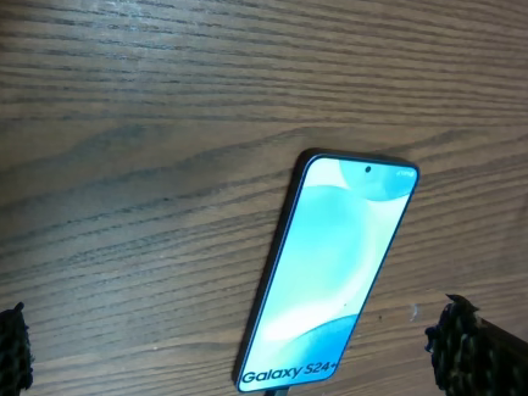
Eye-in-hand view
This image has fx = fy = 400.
sideways alignment to the phone seen at (350, 190) (inches; count right as positive): 2.7
fingertip plane to the phone seen at (350, 190) (inches): 4.4
